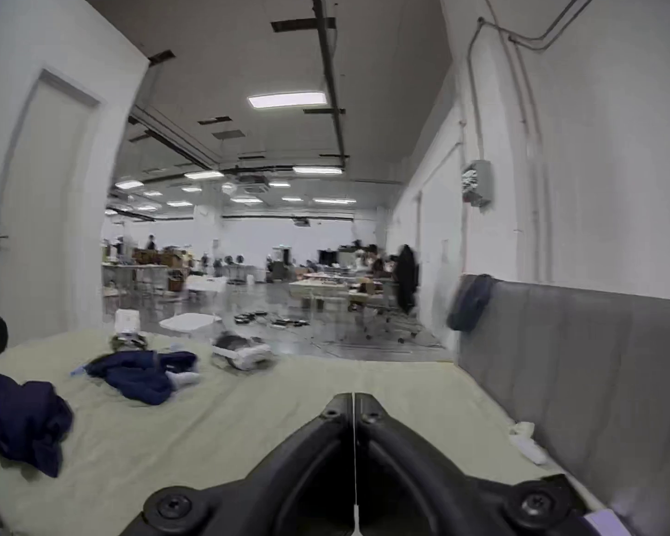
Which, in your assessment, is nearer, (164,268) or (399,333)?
(399,333)

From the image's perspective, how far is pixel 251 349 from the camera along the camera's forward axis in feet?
2.992

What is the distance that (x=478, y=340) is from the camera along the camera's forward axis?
0.804 metres

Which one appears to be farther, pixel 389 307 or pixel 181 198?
pixel 181 198

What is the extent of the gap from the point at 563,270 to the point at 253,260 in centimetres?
607.7

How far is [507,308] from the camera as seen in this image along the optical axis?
643mm

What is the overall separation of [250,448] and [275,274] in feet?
19.218

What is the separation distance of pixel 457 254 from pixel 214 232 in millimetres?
5797

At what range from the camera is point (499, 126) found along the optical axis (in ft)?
5.431

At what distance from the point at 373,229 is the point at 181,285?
15.156 ft

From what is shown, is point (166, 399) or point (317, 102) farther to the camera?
point (317, 102)

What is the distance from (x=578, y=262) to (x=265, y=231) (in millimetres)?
6037

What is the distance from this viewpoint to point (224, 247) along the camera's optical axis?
6.307m

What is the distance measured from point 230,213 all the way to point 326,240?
2.613 metres

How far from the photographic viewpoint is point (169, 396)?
1.948 ft

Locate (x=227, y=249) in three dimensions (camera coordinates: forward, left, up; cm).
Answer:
(630.4, 273.0, 47.7)

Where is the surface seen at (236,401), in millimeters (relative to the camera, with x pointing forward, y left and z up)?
(647, 285, -372)

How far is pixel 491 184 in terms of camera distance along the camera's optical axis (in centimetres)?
188.8

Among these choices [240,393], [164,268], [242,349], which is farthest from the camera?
[164,268]

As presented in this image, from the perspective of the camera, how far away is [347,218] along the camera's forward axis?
239.69 inches

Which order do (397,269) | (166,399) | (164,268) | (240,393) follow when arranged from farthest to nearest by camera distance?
1. (164,268)
2. (397,269)
3. (240,393)
4. (166,399)

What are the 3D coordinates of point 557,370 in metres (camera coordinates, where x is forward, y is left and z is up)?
(0.396, -0.476, -0.216)

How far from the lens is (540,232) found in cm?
150.7
